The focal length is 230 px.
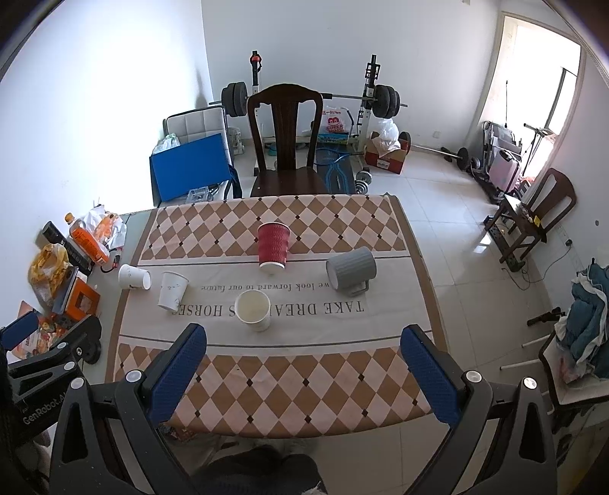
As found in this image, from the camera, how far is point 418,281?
59.8 cm

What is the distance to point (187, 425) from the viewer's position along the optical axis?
381 millimetres

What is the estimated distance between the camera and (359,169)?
206.9 cm

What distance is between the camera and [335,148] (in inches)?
77.71

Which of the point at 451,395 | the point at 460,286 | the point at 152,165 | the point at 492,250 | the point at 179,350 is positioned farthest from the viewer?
the point at 492,250

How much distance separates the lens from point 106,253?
0.61 meters

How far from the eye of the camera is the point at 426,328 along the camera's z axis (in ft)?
1.71

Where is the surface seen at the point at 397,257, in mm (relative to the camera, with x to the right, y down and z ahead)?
(274, -4, 642)

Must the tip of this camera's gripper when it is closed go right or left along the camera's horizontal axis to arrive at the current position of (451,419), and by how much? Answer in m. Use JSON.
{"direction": "right", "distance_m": 0.054}

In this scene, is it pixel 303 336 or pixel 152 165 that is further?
pixel 152 165

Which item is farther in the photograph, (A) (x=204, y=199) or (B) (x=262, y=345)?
(A) (x=204, y=199)

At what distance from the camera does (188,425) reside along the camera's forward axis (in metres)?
0.38

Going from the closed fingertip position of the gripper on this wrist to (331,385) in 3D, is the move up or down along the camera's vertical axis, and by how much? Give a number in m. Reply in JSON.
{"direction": "down", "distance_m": 0.236}

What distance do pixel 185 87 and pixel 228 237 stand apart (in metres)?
1.54

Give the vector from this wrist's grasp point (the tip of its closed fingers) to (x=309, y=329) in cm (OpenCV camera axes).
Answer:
(1.5, 12.7, 39.6)

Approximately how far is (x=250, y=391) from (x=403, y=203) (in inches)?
73.68

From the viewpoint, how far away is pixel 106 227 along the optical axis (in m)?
0.65

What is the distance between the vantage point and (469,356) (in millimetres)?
1100

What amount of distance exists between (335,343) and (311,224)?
360 mm

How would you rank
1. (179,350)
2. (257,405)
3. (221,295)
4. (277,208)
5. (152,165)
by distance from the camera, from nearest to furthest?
(179,350)
(257,405)
(221,295)
(277,208)
(152,165)

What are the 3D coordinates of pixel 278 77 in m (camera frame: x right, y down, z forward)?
(-0.223, -1.681, 1.685)

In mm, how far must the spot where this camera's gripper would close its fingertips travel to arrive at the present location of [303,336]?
412

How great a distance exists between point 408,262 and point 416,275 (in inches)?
1.78

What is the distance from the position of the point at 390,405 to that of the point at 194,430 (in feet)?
1.45

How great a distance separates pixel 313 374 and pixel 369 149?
2145 millimetres

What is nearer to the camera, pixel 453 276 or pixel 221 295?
pixel 221 295

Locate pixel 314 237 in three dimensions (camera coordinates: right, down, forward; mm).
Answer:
(35, -62, 678)
